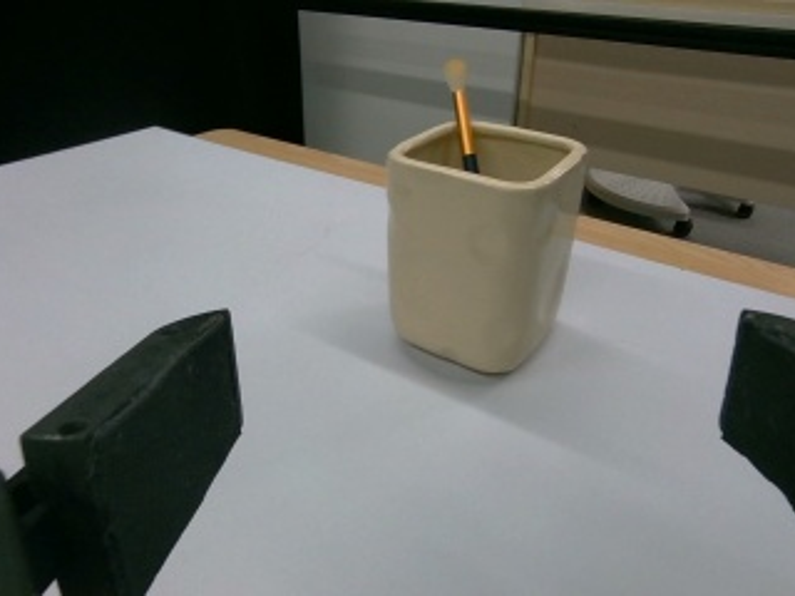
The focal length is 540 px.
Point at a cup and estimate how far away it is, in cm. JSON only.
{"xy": [483, 247], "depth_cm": 23.7}
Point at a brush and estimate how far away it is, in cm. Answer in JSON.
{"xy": [463, 115], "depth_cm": 29.1}
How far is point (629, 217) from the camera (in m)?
1.94
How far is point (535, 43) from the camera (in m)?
1.36
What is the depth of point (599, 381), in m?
0.28
